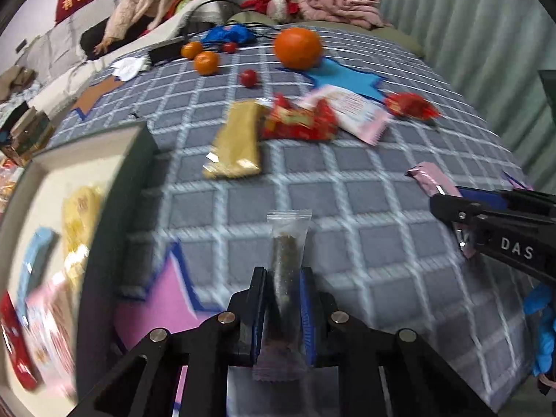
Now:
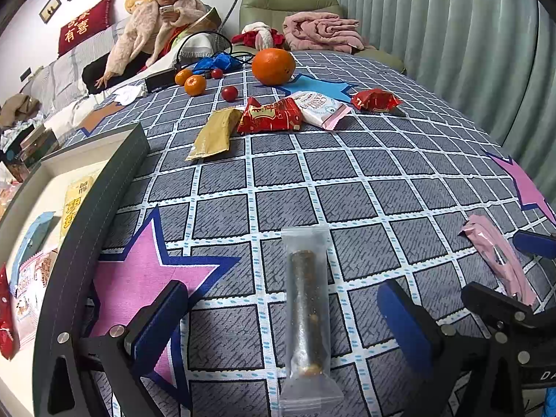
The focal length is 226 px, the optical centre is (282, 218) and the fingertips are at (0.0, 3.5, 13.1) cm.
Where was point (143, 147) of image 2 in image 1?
[150, 150]
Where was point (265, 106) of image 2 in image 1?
[297, 109]
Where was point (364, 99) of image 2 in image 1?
[403, 105]
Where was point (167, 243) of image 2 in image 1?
[195, 287]
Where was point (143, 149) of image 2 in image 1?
[150, 152]
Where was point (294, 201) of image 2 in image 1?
[337, 248]
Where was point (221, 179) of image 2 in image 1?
[252, 211]
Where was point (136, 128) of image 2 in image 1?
[141, 128]
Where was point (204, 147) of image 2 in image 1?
[228, 162]
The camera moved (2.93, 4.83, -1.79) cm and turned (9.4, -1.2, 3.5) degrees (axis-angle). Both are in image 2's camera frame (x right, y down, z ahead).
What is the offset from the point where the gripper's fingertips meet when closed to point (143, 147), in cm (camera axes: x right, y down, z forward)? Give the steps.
Match in image 1: (150, 150)
Lens distortion: too large to triangulate
Depth: about 18.7 cm
Right of the camera: about -14.0 cm
Down from the camera: about -7.1 cm
Offset = (right, down, depth) - fingertips = (-14.0, -7.1, 18.7) - (0.0, 3.5, 13.1) = (-14.0, -10.6, 5.6) cm
If I closed now, would that point be between the fingertips? no
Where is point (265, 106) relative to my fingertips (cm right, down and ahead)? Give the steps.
Match in image 1: (297, 109)
Lens distortion: too large to triangulate
Depth: about 19.3 cm
Right of the camera: about -1.6 cm
Down from the camera: about -10.5 cm
Offset = (right, down, depth) - fingertips = (-1.6, -10.5, 19.3) - (0.0, 3.5, 13.1) = (-1.6, -14.0, 6.2) cm
If I closed now, would that point be between the fingertips? no
